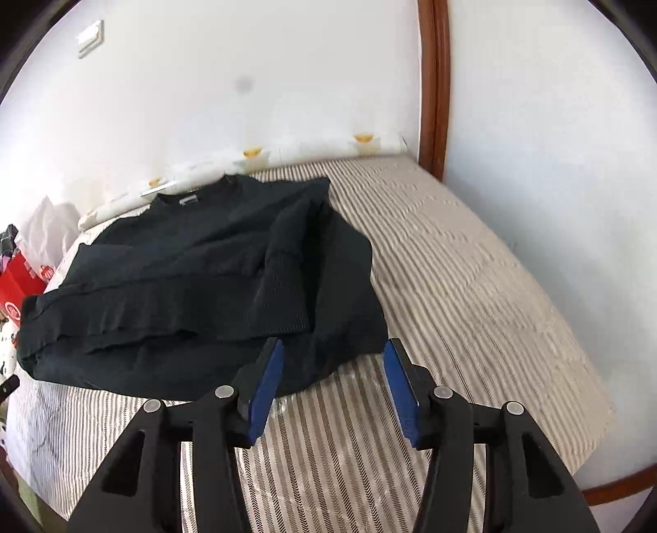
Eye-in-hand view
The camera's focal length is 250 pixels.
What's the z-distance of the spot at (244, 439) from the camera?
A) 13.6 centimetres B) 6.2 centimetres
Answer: B
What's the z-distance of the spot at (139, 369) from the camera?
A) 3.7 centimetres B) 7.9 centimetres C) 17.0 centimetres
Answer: C
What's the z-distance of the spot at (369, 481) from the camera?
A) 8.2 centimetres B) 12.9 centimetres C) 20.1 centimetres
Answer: B
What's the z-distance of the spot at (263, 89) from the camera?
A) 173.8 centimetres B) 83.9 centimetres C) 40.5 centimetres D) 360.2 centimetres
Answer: C
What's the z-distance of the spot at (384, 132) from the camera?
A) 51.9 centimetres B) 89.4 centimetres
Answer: A
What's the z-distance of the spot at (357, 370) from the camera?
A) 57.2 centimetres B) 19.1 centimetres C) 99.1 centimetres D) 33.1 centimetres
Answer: B
